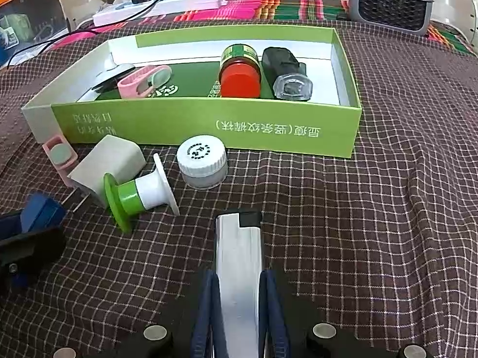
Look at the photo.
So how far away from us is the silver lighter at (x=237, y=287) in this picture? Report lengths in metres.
Roughly 0.110 m
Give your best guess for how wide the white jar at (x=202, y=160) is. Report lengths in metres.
Roughly 0.026 m
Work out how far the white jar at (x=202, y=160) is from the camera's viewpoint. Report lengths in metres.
Roughly 0.155 m
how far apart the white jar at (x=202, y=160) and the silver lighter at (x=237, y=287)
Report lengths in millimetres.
Roughly 72 mm
